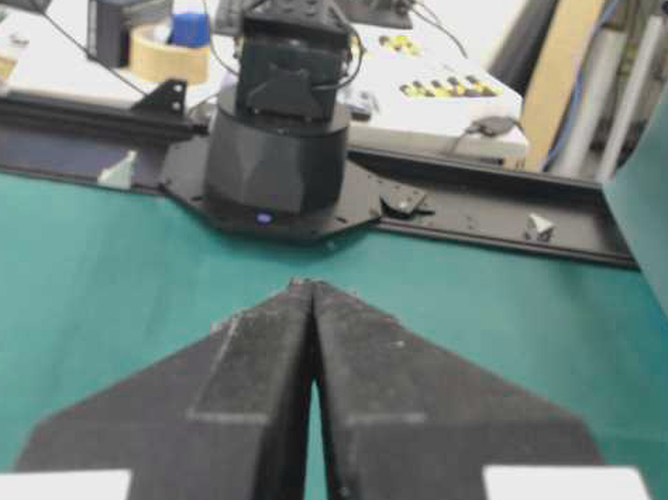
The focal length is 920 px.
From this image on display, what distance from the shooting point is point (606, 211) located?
99.8cm

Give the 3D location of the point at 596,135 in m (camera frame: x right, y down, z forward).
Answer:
(0.812, -0.353, 2.859)

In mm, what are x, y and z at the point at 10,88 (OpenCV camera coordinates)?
(-356, -178, 1006)

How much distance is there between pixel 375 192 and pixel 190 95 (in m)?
0.320

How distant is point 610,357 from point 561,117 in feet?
7.003

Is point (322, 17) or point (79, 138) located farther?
point (79, 138)

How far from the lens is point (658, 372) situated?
2.390ft

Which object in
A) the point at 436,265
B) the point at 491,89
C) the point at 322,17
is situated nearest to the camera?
the point at 322,17

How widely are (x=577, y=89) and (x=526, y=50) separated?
23.5 cm

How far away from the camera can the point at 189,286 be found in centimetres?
70.6

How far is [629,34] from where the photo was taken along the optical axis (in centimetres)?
266.4

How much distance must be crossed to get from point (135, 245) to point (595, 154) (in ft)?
7.733

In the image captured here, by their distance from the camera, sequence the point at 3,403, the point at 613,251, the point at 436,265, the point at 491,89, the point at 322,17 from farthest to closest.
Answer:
1. the point at 491,89
2. the point at 613,251
3. the point at 436,265
4. the point at 322,17
5. the point at 3,403

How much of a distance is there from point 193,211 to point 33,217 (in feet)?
0.433

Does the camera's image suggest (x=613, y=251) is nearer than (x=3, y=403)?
No

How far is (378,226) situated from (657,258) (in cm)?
24.5

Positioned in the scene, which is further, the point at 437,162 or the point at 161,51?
the point at 161,51

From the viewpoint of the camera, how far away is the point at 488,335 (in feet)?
2.385

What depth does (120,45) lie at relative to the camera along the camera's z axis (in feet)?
3.666

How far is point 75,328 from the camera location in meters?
0.630

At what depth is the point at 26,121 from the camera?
0.923m

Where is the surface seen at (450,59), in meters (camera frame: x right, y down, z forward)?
(0.178, -0.292, 1.418)

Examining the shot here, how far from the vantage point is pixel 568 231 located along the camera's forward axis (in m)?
0.931
